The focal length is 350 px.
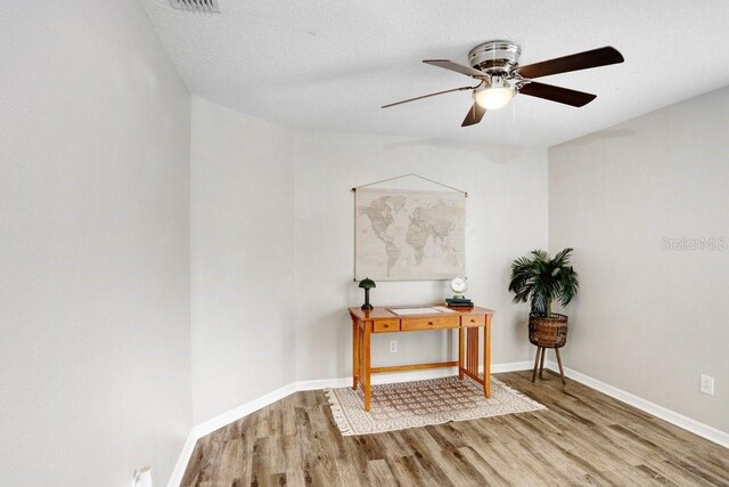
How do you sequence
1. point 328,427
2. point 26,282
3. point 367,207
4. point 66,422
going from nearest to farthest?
point 26,282 < point 66,422 < point 328,427 < point 367,207

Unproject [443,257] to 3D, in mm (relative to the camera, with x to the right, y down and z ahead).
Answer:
(840, 145, 3744)

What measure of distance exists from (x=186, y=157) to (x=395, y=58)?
5.08 ft

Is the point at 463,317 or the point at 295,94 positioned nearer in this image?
the point at 295,94

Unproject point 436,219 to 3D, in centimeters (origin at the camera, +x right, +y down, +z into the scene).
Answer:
(77, -25, 374)

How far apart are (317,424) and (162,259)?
68.4 inches

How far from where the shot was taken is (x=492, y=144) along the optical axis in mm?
3943

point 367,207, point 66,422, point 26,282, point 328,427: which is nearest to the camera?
point 26,282

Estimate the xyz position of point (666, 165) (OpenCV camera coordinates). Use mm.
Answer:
(2482, -636, 2895)

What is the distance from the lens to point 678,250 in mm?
2814

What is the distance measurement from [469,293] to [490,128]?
172 centimetres

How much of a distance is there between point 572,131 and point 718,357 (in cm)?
220

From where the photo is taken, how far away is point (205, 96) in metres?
2.61

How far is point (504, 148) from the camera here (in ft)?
13.1

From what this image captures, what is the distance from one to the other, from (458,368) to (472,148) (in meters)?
2.38

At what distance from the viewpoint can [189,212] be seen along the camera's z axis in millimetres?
2516

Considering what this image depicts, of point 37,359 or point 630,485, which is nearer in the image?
point 37,359

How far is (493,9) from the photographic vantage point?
1.67m

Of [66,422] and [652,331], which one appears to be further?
[652,331]

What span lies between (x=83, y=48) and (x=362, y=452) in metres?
2.57

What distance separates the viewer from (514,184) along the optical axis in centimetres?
402

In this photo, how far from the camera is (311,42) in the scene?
1.95 metres

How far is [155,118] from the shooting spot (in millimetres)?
1853
